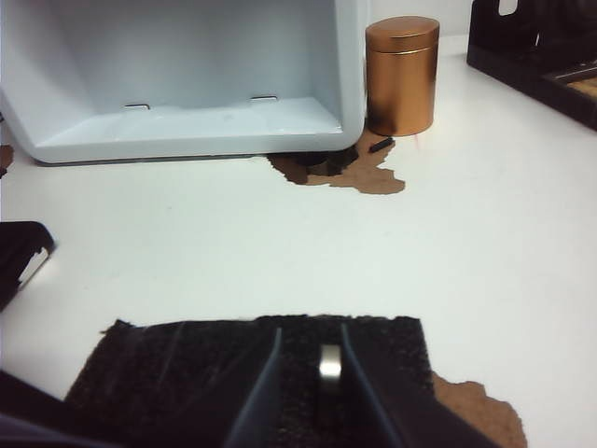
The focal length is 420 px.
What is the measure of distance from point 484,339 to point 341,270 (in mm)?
66

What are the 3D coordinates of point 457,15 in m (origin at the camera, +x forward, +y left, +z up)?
(0.438, -0.158, 0.213)

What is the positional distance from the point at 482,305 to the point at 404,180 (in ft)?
0.31

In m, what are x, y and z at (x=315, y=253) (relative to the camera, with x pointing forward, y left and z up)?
(0.207, -0.006, -0.015)

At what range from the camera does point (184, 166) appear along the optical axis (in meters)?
0.29

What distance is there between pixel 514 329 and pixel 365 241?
7.5cm

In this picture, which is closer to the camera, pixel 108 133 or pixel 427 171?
pixel 427 171

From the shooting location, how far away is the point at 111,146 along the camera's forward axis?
0.974 ft

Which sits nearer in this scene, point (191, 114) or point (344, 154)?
point (344, 154)

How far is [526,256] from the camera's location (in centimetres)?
19.2

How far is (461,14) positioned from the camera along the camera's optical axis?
1.436 ft

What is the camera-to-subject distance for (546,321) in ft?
0.54

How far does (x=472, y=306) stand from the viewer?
0.17m

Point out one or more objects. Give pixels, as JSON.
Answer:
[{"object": "drive", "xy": [331, 363]}, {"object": "sponge", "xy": [187, 359]}]

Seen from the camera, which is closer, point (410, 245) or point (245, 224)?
point (410, 245)

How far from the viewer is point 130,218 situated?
0.25 meters

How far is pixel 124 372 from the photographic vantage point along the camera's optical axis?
4.70 inches

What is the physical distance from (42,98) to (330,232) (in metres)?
0.23
